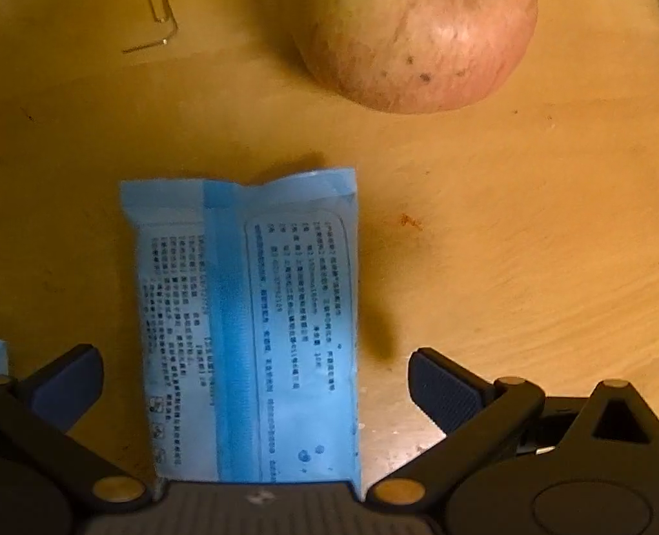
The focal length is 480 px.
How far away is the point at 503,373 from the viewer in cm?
17.5

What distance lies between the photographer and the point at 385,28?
10.6cm

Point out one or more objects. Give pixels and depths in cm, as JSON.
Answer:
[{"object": "round wooden table", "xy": [551, 213], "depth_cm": 18.1}]

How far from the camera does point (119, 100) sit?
151 millimetres

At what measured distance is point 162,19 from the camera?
6.06 inches

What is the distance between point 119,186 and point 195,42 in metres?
0.063

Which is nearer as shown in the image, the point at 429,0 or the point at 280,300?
the point at 429,0

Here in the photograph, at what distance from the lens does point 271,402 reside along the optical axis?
135 mm

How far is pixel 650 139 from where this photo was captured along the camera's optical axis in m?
0.196

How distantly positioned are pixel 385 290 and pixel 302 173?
4.9 cm

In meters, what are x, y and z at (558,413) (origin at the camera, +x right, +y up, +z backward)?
(0.046, -0.029, -0.084)

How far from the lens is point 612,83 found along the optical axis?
19.2 centimetres

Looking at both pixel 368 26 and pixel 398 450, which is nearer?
pixel 368 26

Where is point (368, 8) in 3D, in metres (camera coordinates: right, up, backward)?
(0.011, 0.062, -0.105)

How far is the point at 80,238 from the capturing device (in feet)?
0.484

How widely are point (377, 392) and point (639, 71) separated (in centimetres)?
20.8

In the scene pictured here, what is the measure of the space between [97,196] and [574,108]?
19.9 cm

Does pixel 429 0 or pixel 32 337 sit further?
pixel 32 337
